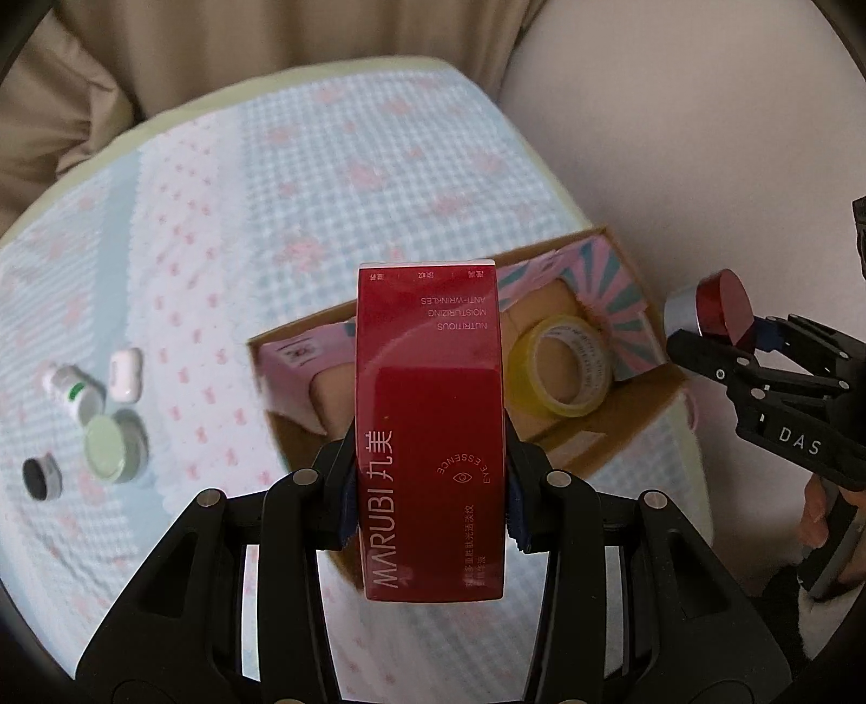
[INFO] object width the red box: 4.1 cm.
